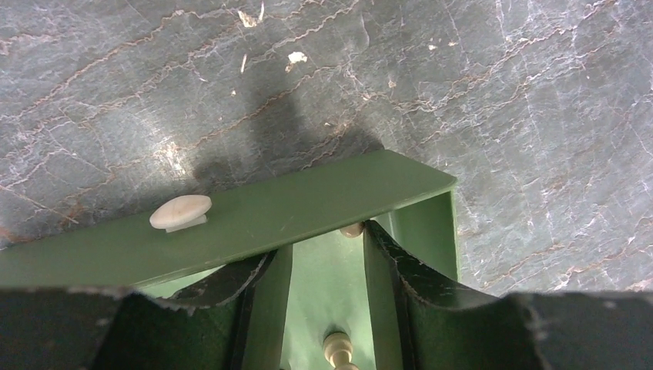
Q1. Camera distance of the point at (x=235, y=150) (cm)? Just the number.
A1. 15.3

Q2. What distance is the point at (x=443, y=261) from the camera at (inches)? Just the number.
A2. 5.2

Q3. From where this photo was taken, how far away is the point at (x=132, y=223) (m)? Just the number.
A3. 0.140

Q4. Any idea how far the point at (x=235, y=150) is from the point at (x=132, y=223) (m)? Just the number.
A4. 0.053

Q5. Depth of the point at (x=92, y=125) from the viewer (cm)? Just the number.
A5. 13.8

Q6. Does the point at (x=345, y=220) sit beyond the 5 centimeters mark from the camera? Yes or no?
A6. yes

